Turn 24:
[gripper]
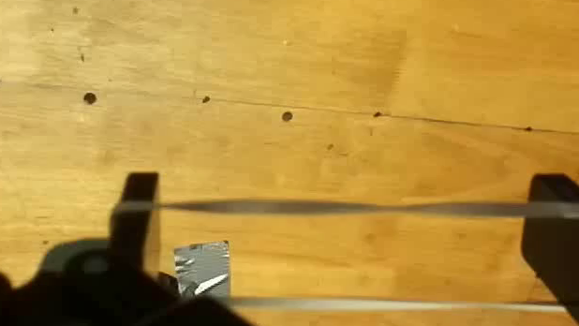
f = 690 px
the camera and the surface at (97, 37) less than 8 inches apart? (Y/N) N
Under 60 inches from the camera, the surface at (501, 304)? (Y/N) Y
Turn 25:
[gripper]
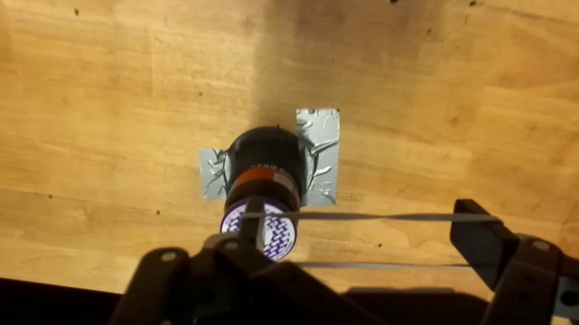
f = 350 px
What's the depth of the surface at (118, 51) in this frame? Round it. approximately 15 inches
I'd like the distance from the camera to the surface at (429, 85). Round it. approximately 15 inches
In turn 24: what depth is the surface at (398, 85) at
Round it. approximately 22 inches
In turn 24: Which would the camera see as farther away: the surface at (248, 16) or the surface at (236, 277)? the surface at (236, 277)
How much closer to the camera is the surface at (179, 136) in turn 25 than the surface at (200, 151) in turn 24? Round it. 6 inches
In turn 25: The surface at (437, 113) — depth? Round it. approximately 15 inches
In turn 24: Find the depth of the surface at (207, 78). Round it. approximately 21 inches
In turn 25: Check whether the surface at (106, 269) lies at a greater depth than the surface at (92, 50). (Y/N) Y
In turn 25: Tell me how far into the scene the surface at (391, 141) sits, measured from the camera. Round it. approximately 16 inches
